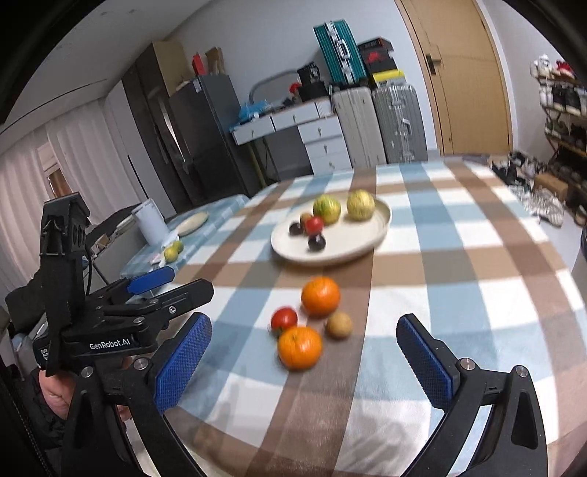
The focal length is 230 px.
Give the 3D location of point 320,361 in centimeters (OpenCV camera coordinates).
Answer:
(1.5, 10.5, 20.1)

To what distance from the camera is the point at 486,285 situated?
0.20 m

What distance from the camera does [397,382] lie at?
15.9 cm

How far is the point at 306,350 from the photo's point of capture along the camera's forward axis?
185 millimetres

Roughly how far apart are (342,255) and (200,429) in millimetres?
269

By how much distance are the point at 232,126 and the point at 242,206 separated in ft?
4.97

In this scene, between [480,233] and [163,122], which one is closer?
[480,233]

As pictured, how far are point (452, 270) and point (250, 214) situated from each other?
1.629 ft

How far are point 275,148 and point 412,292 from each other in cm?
252.0

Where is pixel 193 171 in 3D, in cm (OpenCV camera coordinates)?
(-139.4, -103.9, 244.6)

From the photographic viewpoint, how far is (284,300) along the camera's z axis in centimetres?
28.6

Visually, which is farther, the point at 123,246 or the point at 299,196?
the point at 123,246

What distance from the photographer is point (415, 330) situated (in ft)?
0.30

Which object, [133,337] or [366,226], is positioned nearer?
[133,337]

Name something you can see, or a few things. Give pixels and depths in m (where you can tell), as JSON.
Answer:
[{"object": "small brownish fruit", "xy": [339, 324], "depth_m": 0.209}, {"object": "small brown fruit", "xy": [305, 218], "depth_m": 0.401}, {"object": "cream plate", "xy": [352, 244]}, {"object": "orange", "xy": [320, 295], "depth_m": 0.230}, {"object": "pale yellow fruit", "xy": [360, 206], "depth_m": 0.357}, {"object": "green-yellow fruit", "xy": [327, 209], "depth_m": 0.378}]

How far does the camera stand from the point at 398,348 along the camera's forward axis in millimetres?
185

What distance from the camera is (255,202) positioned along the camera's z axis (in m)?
0.66

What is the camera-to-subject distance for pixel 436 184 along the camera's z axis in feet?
1.37
